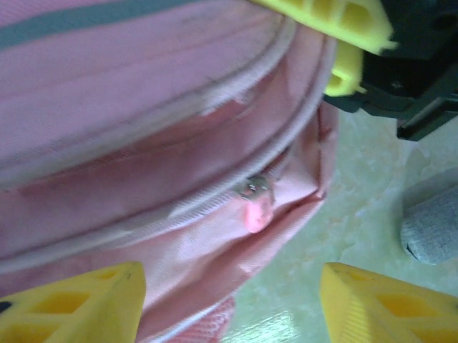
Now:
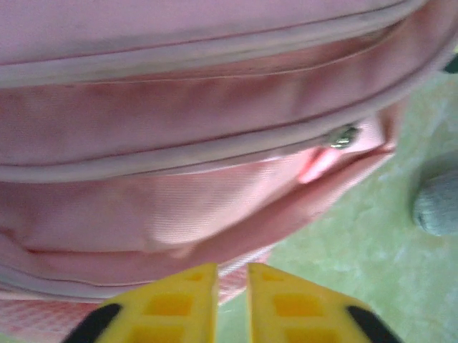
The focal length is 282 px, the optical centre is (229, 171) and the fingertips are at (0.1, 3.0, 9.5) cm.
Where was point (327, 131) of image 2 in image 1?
[215, 196]
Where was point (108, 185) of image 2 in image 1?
[54, 267]
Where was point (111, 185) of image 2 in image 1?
[57, 267]
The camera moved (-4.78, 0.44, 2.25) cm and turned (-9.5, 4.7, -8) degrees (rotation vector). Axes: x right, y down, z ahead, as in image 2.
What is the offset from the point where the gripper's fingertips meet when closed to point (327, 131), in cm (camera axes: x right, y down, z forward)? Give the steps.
Match in image 1: (215, 196)
Lens distortion: small
Without the rotation = (215, 196) rotated by (9.5, -4.7, 8) degrees = (192, 145)
Shift in x = 192 - 327 = -135 px
Pixels from centre = 192 - 229 = -37 px
Depth = (focal length * move right - pixels from centre * move ahead) / shift = (282 * (-4.78) - (-37) * 2.25) / (-135) = (-1347.96 - (-83.25)) / (-135) = -1264.71 / (-135) = 9.4 cm
Right of the camera = (x - centre x) * depth / focal length = (327 - 229) * 9.4 / 282 = 3.3 cm
Down from the camera = (y - centre y) * depth / focal length = (131 - 171) * 9.4 / 282 = -1.3 cm
From the fingertips = (right, down, depth) - fingertips = (3.3, -1.3, 9.4) - (0.1, 3.0, 9.5) = (3.2, -4.3, -0.1) cm
Between the fingers? no
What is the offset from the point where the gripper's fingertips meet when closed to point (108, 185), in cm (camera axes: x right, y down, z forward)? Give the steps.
Match in image 1: (54, 267)
Lens distortion: small
Without the rotation = (54, 267) rotated by (9.5, -4.7, 8) degrees = (18, 194)
Shift in x = 18 - 108 = -90 px
Pixels from centre = 18 - 229 = -211 px
Depth = (focal length * move right - pixels from centre * move ahead) / shift = (282 * (-4.78) - (-211) * 2.25) / (-90) = (-1347.96 - (-474.75)) / (-90) = -873.21 / (-90) = 9.7 cm
Right of the camera = (x - centre x) * depth / focal length = (108 - 229) * 9.7 / 282 = -4.2 cm
Down from the camera = (y - centre y) * depth / focal length = (185 - 171) * 9.7 / 282 = 0.5 cm
From the fingertips = (right, down, depth) - fingertips = (-4.2, 0.5, 9.7) - (0.1, 3.0, 9.5) = (-4.3, -2.5, 0.2) cm
Between the fingers? no
